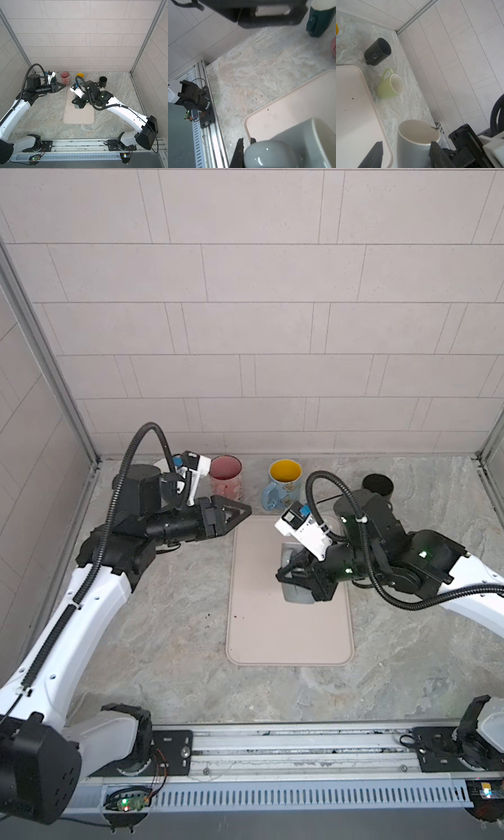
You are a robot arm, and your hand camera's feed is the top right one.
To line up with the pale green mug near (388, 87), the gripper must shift left.
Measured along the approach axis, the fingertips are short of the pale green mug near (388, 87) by 0.318 metres.
